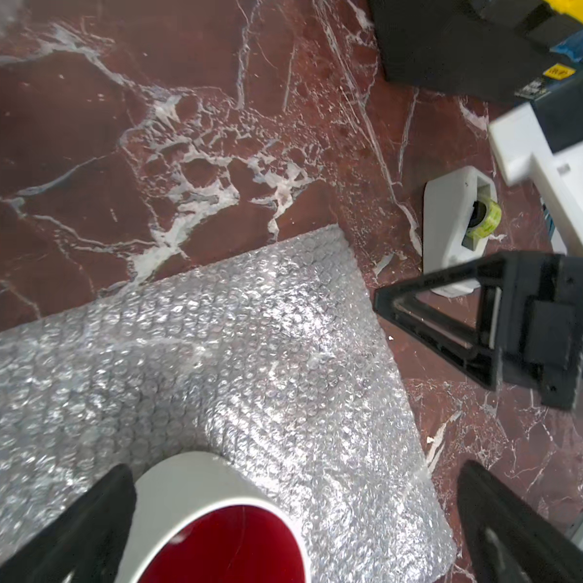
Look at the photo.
Q1. distance from fingertips to the bubble wrap at column 236, row 359? Tell me briefly.
A1. It measures 14.3 cm.

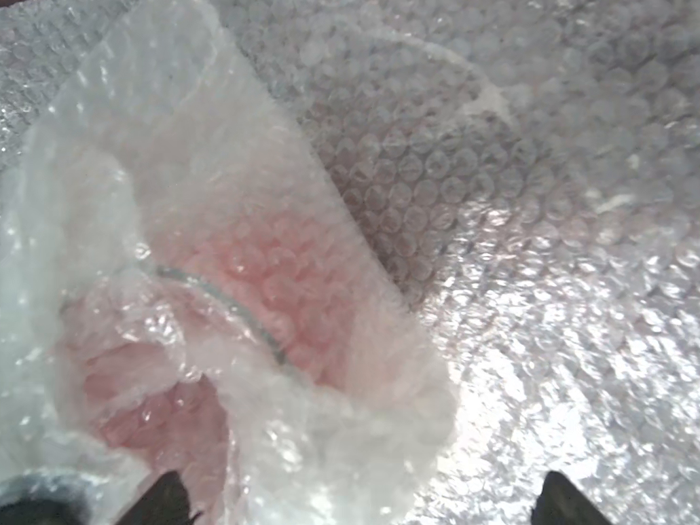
Q2. distance from fingertips to the unpinned bubble wrap at column 584, row 49? Tell me briefly.
A2. It measures 14.9 cm.

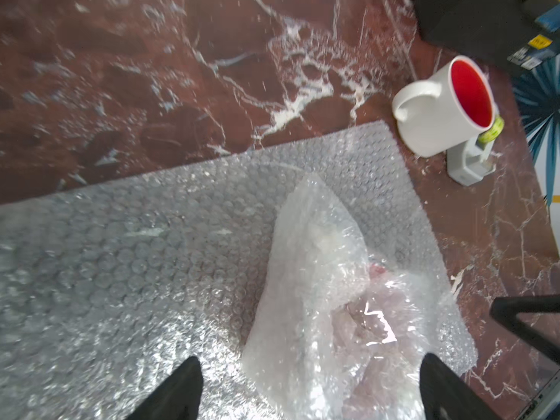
Q3. distance from fingertips to the bubble wrap at column 101, row 281? Tell me briefly.
A3. It measures 15.8 cm.

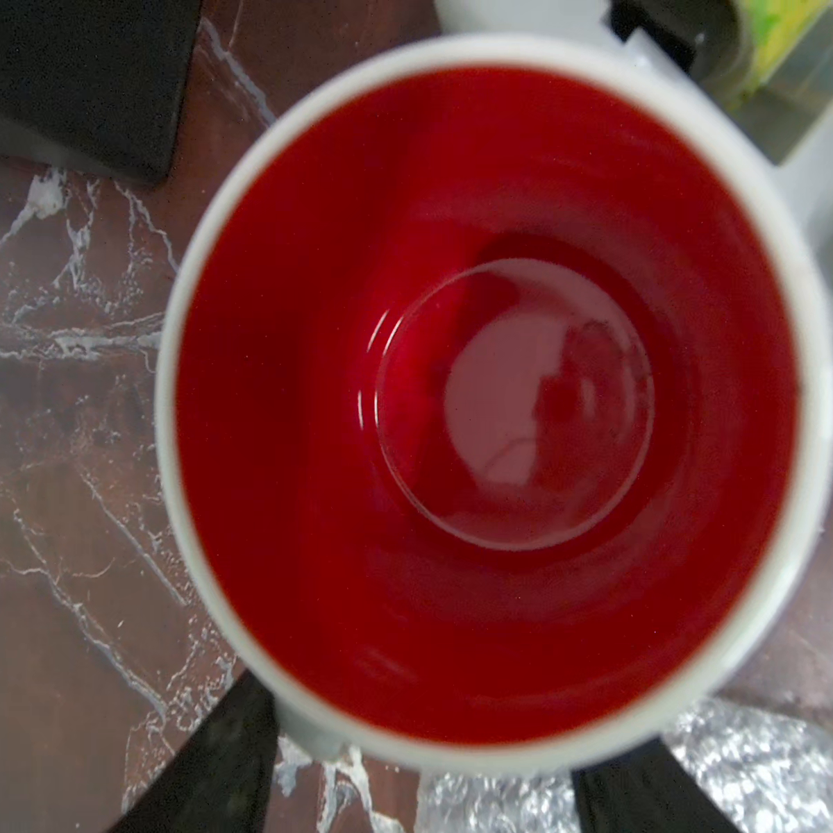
Q4. distance from fingertips to the mug at column 595, row 357? Tell me briefly.
A4. It measures 8.2 cm.

